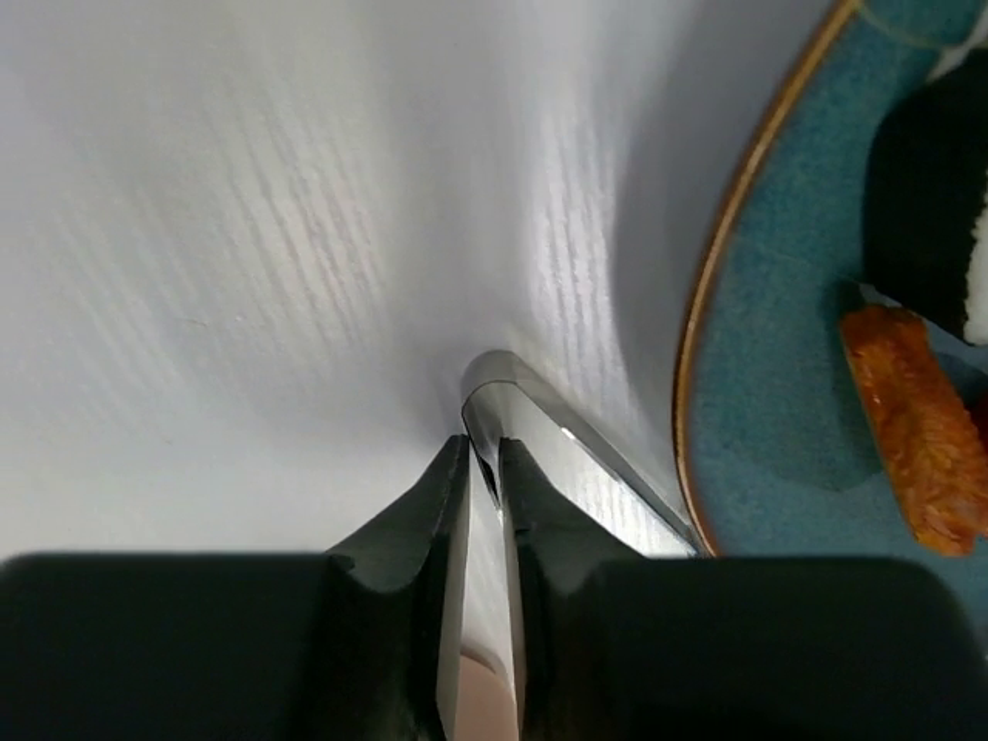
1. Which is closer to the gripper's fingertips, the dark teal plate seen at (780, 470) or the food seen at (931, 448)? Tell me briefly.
Nearer: the dark teal plate
